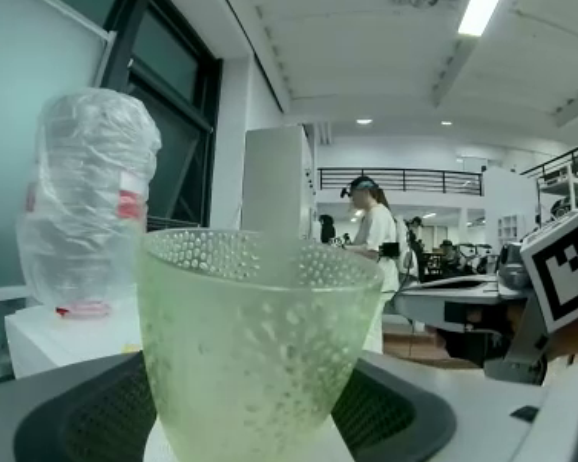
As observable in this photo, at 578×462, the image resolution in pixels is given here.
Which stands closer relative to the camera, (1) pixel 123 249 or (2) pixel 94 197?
(2) pixel 94 197

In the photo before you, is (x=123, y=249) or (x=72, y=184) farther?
(x=123, y=249)

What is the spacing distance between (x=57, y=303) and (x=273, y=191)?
54.74 inches

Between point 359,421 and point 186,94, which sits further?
point 186,94

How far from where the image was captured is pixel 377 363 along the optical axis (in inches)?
2.92

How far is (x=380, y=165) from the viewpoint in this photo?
6.207 metres

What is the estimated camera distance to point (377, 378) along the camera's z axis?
64mm

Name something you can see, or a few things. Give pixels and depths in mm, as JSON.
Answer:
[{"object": "cup", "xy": [252, 355], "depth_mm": 47}]

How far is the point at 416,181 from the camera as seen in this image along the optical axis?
607.3cm

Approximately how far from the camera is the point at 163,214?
1480 millimetres

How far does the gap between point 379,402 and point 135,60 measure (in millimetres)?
1438

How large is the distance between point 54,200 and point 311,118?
2958 mm

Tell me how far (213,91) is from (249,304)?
2.099 m

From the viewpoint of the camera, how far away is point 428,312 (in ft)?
0.671

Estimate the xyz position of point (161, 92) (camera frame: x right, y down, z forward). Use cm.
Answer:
(-69.4, -80.8, 107.7)

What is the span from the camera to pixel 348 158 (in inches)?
249.19

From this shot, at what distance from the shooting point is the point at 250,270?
10.2cm

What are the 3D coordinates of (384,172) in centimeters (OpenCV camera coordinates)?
(260.3, -156.3, 618.9)
